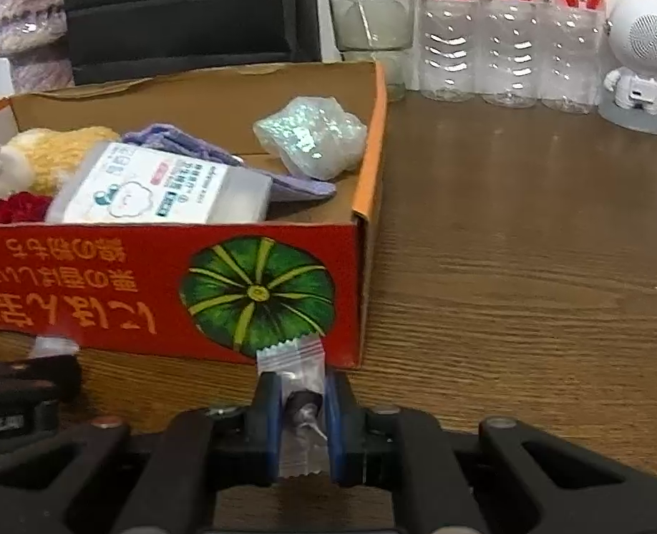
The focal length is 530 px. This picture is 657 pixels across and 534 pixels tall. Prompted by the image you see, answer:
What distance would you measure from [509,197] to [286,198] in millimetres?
145

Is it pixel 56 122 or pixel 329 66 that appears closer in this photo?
pixel 329 66

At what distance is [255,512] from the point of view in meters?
0.162

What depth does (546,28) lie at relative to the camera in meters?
0.443

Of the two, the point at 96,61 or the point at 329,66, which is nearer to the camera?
the point at 329,66

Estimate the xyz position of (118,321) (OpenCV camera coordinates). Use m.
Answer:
(-0.089, 0.023, 0.213)

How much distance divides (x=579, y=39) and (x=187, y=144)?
404 mm

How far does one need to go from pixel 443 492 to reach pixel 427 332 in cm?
16.6

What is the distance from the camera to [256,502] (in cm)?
16.6

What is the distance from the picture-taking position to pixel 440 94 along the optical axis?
0.521 metres

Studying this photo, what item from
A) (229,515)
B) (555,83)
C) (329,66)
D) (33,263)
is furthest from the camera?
(555,83)

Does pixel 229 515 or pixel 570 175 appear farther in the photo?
pixel 570 175

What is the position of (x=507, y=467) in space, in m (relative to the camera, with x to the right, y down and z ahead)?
(0.028, 0.031, 0.074)

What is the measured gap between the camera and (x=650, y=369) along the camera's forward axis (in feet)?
0.660

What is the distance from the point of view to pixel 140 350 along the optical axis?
22.2 cm

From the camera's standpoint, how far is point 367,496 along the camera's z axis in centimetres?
16.6

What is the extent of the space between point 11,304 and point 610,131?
49.3 cm

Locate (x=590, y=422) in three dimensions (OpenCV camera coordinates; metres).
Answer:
(0.102, 0.060, 0.183)

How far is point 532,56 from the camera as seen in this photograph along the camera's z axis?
0.468 metres

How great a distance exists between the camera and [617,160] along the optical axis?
0.385m

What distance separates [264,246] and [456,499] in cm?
12.7

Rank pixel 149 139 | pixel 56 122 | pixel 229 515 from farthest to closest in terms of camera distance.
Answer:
pixel 56 122 → pixel 149 139 → pixel 229 515

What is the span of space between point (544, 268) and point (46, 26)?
561mm
